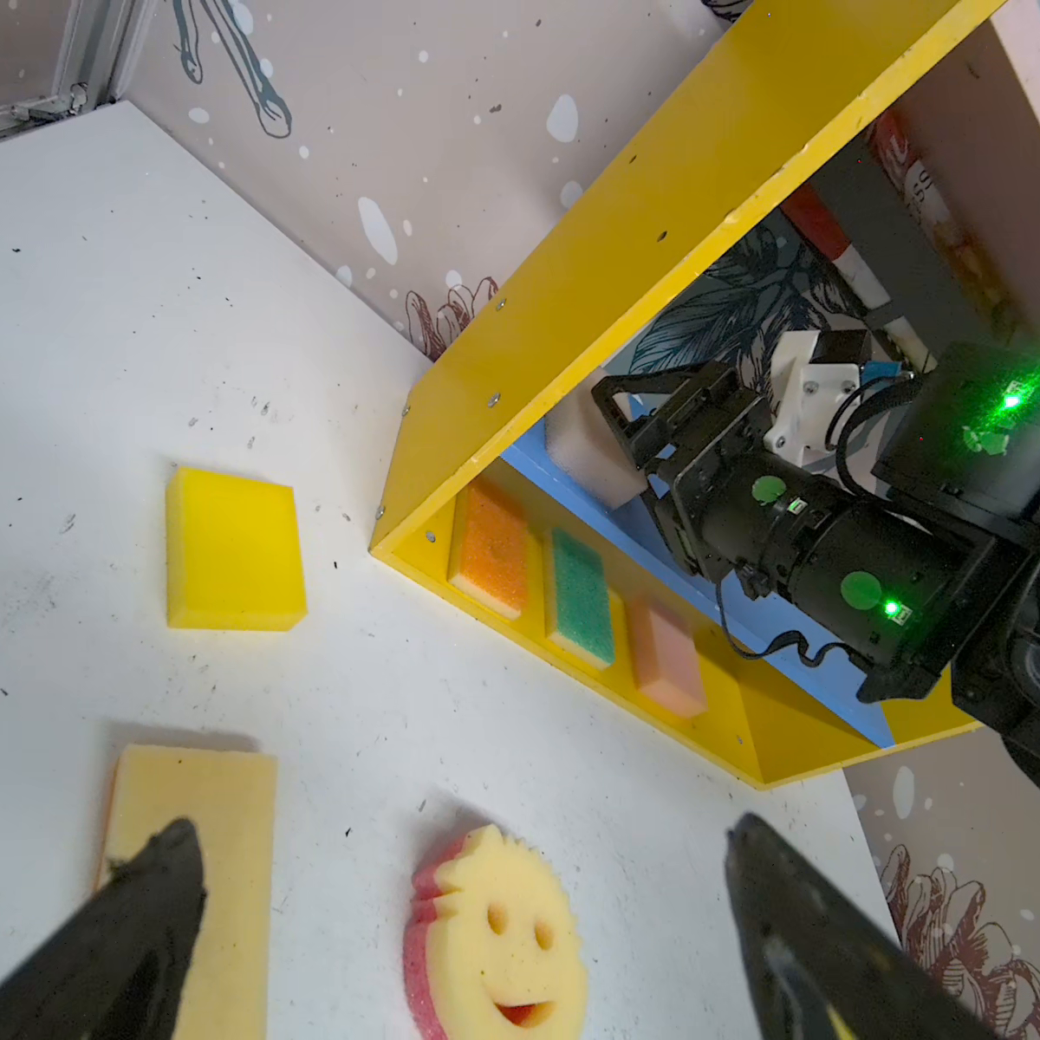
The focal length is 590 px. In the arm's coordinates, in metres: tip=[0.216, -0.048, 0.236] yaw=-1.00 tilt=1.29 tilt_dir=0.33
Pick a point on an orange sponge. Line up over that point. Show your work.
Orange sponge: at (495, 549)
Going straight down, the gripper lands at: (71, 988)
Error right in the image: about 0.200 m
Error up in the image: about 0.279 m
Image right, in the arm's axes = (cos(yaw), sin(yaw)) = (cos(-1.00), sin(-1.00)) = (0.540, -0.841)
Image up, in the arm's axes = (-sin(yaw), cos(yaw)) = (0.841, 0.540)
Move = error right * image right + error up * image up = 0.200 * (0.540, -0.841) + 0.279 * (0.841, 0.540) = (0.343, -0.018) m
Goal = tip + move = (0.216, -0.048) + (0.343, -0.018) = (0.559, -0.066) m
Length of the move = sqrt(0.343^2 + (-0.018)^2) = 0.343 m
Lined up before moving (within 0.02 m)? 0.343 >= 0.02, so no
